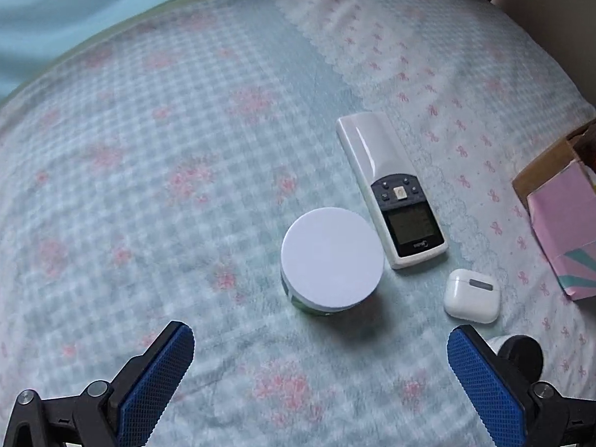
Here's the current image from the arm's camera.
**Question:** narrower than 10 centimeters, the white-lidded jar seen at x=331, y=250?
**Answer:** Yes

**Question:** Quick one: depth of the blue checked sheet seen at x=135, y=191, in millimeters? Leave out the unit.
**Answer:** 242

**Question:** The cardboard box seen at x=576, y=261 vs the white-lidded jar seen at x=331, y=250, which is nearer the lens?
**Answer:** white-lidded jar

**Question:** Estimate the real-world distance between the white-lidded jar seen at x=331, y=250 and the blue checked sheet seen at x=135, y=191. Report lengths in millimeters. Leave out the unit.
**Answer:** 195

